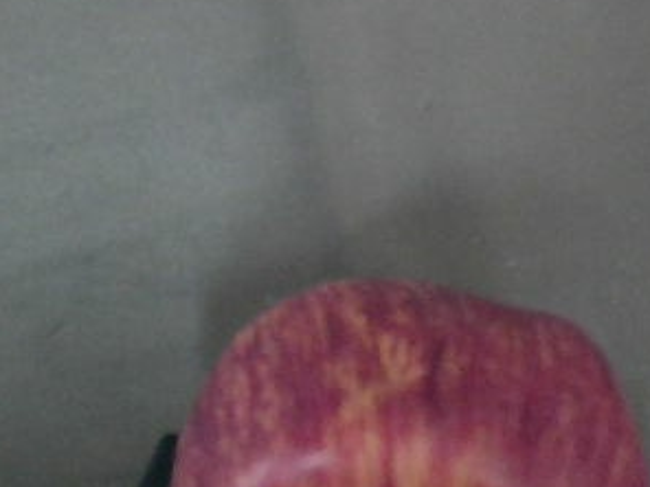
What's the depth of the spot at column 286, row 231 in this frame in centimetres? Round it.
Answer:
16 cm
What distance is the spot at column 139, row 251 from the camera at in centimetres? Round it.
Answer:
16 cm
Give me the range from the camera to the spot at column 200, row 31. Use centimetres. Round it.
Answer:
16 cm
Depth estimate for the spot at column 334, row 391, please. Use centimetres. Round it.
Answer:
11 cm
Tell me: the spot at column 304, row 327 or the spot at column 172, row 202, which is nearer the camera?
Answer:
The spot at column 304, row 327
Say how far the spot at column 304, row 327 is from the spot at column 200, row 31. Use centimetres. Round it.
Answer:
6 cm
